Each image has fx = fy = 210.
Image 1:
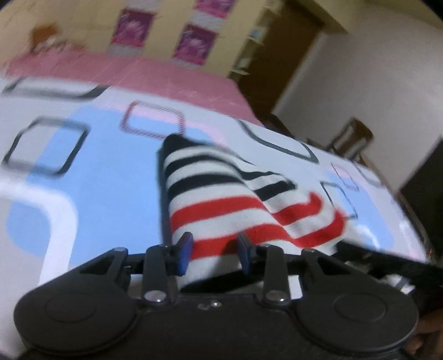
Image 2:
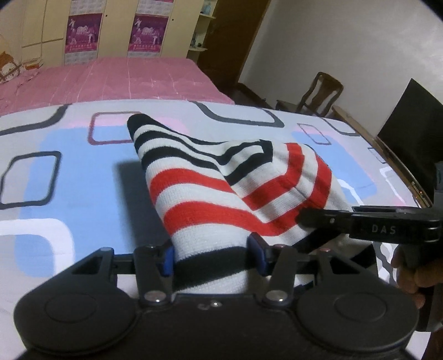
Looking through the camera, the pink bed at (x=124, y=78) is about 1102 mm away.
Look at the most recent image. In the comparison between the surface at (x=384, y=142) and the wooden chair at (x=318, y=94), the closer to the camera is the surface at (x=384, y=142).
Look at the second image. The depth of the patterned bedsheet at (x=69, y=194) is 219 mm.
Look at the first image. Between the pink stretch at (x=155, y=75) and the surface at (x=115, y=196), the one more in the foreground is the surface at (x=115, y=196).
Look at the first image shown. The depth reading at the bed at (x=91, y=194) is 189 mm.
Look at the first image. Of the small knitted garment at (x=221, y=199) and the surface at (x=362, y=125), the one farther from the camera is the surface at (x=362, y=125).
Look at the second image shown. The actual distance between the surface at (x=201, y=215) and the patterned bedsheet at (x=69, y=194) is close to 197 mm.
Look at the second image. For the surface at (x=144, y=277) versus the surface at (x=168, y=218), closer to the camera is the surface at (x=144, y=277).
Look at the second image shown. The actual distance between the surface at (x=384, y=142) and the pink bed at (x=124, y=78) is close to 2122 mm.
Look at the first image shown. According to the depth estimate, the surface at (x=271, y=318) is 50 mm from the camera.
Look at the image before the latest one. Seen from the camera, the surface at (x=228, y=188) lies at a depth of 193 mm.
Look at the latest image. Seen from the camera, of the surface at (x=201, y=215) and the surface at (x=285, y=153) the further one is the surface at (x=285, y=153).
